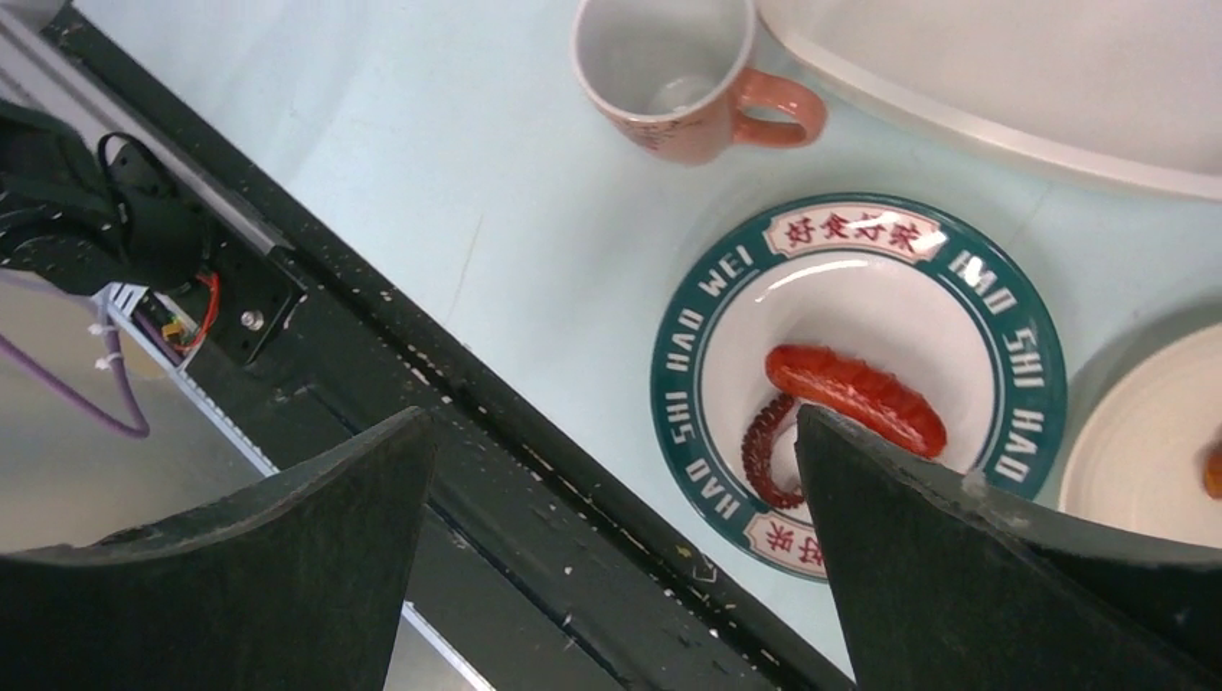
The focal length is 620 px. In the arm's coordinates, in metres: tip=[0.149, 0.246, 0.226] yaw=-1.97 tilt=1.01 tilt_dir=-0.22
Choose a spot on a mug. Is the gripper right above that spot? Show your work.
Mug: at (667, 79)
Going straight down, the gripper lands at: (719, 412)
Error right in the picture ≈ -0.024 m
Error up in the picture ≈ 0.190 m
Picture right, in the arm's axes = (cos(yaw), sin(yaw)) = (cos(-1.97), sin(-1.97)) = (-0.389, -0.921)
Picture up, in the arm's axes = (-sin(yaw), cos(yaw)) = (0.921, -0.389)
Move = error right * picture right + error up * picture up = -0.024 * (-0.389, -0.921) + 0.190 * (0.921, -0.389) = (0.184, -0.052) m
Goal = tip + move = (0.149, 0.246) + (0.184, -0.052) = (0.333, 0.194) m
Distance to move = sqrt(0.184^2 + (-0.052)^2) = 0.191 m
Lined up (within 0.02 m)? 0.191 >= 0.02, so no
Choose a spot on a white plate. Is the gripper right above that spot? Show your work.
White plate: at (1075, 85)
Going straight down, the gripper lands at: (719, 412)
Error right in the picture ≈ 0.185 m
Error up in the picture ≈ 0.167 m
Picture right, in the arm's axes = (cos(yaw), sin(yaw)) = (cos(-1.97), sin(-1.97)) = (-0.389, -0.921)
Picture up, in the arm's axes = (-sin(yaw), cos(yaw)) = (0.921, -0.389)
Move = error right * picture right + error up * picture up = 0.185 * (-0.389, -0.921) + 0.167 * (0.921, -0.389) = (0.082, -0.235) m
Goal = tip + move = (0.149, 0.246) + (0.082, -0.235) = (0.231, 0.011) m
Distance to move = sqrt(0.082^2 + (-0.235)^2) = 0.249 m
Lined up (within 0.02 m)? 0.249 >= 0.02, so no
